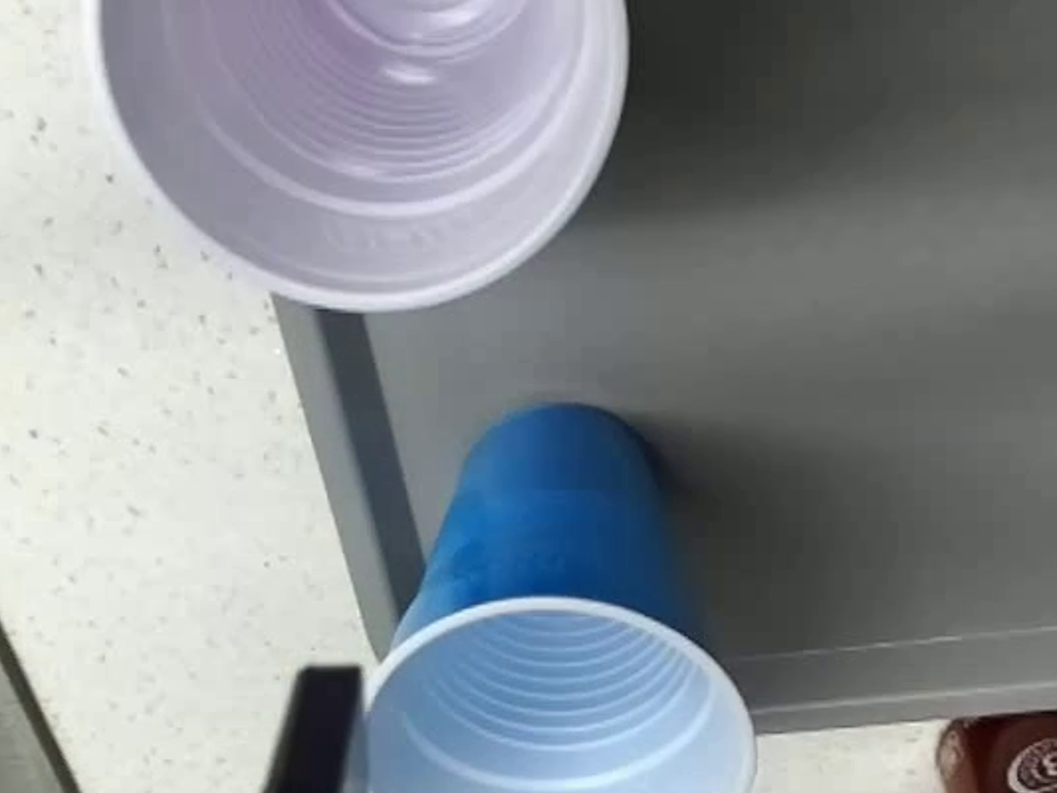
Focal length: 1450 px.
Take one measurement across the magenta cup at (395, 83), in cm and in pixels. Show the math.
Actual size ≈ 9.7 cm
Edge pixels: (102, 83), (623, 83)
Size in the image = 623 − 102 = 521 px
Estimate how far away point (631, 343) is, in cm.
40.1
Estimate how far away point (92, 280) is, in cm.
40.5
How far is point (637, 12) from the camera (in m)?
0.351
